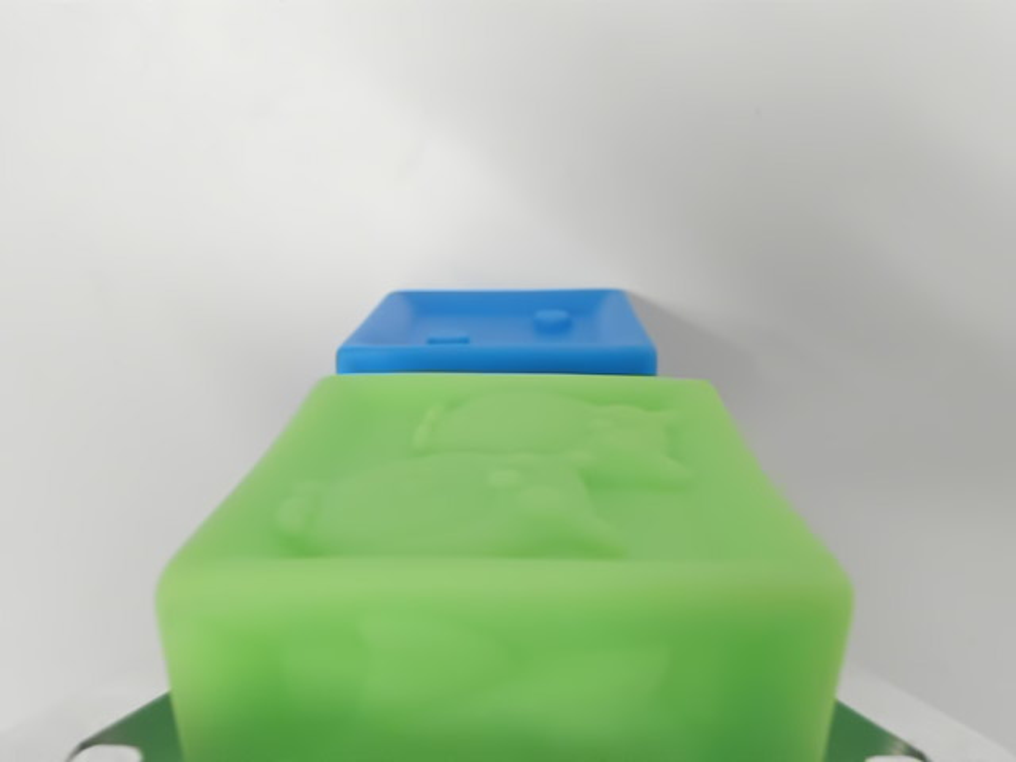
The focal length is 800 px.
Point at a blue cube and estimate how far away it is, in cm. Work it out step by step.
Position in the image: (442, 332)
Edge pixels: (356, 331), (645, 331)
Apparent size = 645 - 356 = 289 px
Physical size ≈ 5.3 cm
Depth = focal length · physical size / apparent size = 800 · 5.3 / 289 = 14.7 cm
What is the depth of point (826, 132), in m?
0.172
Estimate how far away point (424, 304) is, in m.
0.174
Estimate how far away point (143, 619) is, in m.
0.205
